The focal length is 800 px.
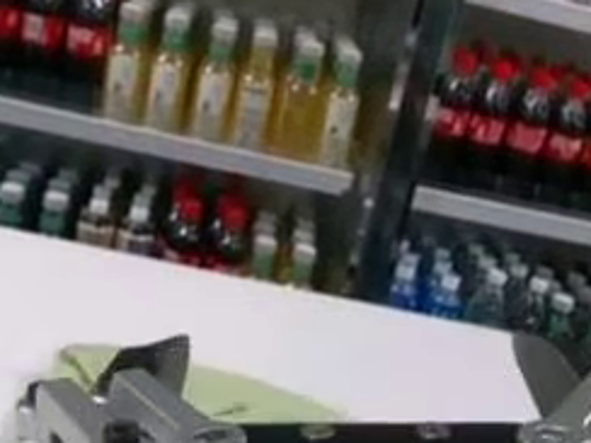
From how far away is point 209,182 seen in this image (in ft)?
4.963

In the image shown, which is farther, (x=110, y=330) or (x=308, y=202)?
(x=308, y=202)

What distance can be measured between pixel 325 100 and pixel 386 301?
1.182 feet

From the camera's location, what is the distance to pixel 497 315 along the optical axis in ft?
4.715

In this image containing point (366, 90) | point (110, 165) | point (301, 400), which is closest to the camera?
point (301, 400)

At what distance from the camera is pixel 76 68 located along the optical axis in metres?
1.285

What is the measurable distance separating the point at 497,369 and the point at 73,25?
0.932 m

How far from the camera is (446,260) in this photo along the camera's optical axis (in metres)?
1.513

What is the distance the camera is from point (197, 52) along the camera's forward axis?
131.2 centimetres

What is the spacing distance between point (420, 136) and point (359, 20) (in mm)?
427

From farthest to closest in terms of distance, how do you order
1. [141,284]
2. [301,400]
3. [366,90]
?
[366,90]
[141,284]
[301,400]

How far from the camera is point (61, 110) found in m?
1.266

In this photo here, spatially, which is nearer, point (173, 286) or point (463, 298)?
point (173, 286)

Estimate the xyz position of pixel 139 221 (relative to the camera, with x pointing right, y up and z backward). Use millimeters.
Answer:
(-260, 2, -1345)

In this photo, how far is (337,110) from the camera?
1.326 meters

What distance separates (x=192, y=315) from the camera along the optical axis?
1.840 feet

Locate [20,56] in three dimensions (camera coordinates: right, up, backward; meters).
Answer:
(-0.442, 0.265, -1.274)

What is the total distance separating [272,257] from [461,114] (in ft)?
1.322

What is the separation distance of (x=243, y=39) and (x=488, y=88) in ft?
1.389

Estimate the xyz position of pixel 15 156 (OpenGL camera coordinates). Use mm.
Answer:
(-513, 121, -1470)

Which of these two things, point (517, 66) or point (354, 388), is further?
point (517, 66)

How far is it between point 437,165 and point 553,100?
0.774ft

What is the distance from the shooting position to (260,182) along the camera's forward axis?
1.533m
